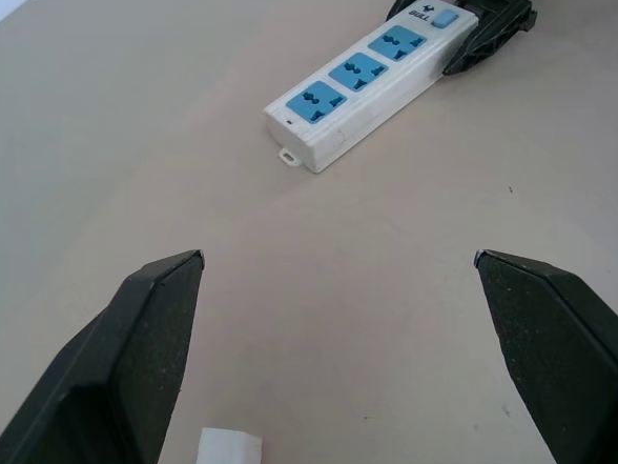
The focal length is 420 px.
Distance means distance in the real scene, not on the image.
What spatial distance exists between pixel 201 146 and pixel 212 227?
0.279 feet

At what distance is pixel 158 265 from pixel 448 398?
0.17 meters

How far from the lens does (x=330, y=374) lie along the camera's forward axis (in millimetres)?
223

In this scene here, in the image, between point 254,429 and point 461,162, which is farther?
point 461,162

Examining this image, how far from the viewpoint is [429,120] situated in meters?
0.31

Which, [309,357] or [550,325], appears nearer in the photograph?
[550,325]

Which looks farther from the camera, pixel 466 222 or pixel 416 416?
pixel 466 222

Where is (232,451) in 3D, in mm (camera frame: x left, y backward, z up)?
(34, -182, -98)

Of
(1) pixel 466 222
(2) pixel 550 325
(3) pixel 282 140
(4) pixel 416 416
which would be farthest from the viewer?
(3) pixel 282 140

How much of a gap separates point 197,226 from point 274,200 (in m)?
0.06

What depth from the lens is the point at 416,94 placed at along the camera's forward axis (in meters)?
0.32

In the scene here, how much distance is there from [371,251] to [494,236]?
0.07 meters

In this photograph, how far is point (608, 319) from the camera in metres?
0.07

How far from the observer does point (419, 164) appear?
288mm

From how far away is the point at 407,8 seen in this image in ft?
1.11

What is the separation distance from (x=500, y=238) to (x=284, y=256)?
133 millimetres

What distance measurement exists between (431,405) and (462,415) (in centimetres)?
1.5

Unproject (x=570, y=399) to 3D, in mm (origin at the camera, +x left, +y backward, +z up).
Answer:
(-44, -69, -28)

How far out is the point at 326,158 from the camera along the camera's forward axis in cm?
29.8

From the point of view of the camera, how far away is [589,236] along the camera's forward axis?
0.24 meters

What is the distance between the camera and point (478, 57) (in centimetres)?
31.5

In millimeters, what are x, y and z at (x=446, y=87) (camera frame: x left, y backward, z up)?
(-106, -320, 111)

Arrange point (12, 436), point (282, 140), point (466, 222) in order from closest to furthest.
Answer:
1. point (12, 436)
2. point (466, 222)
3. point (282, 140)
